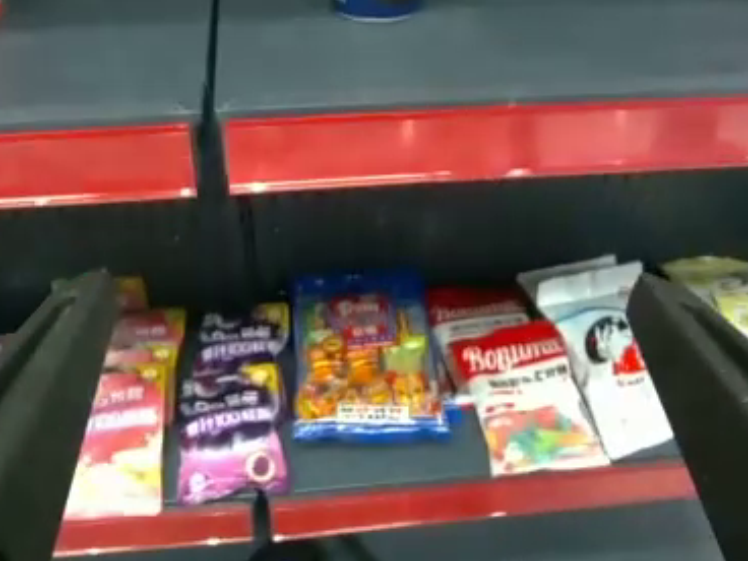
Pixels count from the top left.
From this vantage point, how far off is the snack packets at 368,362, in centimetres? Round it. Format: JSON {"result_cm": 72}
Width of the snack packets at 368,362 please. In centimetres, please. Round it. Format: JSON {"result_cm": 15}
